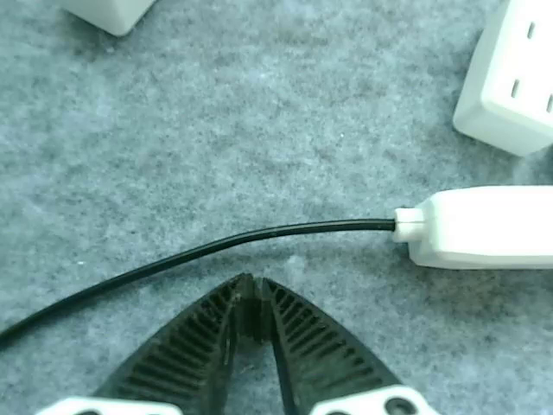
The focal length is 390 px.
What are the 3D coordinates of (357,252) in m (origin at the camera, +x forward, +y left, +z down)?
(0.126, -0.023, 0.014)

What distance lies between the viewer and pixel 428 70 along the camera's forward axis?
0.141 meters

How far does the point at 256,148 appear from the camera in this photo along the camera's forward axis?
0.430 ft

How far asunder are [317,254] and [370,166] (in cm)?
3.5

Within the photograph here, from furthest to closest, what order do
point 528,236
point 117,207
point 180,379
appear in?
1. point 117,207
2. point 528,236
3. point 180,379

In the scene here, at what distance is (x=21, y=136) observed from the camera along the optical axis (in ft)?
0.417

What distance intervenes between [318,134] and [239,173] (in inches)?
1.19

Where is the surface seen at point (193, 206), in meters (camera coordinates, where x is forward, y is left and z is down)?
(0.126, 0.030, 0.000)

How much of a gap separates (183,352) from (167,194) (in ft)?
0.183

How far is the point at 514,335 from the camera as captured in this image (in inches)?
4.87

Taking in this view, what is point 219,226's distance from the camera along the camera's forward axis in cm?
12.5

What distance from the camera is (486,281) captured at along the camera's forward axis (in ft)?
0.416

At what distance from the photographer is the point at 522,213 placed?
105mm

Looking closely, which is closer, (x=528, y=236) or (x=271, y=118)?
(x=528, y=236)

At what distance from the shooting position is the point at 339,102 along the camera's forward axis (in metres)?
0.136

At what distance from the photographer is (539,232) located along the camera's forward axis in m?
0.104

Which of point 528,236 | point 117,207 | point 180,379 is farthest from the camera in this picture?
point 117,207

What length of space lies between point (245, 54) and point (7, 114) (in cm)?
8.2

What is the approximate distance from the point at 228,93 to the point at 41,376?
105mm

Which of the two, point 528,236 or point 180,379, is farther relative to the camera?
point 528,236

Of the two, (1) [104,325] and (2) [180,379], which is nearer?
(2) [180,379]

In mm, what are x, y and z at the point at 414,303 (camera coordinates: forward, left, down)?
(124, -41, 30)

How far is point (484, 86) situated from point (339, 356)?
0.302 feet
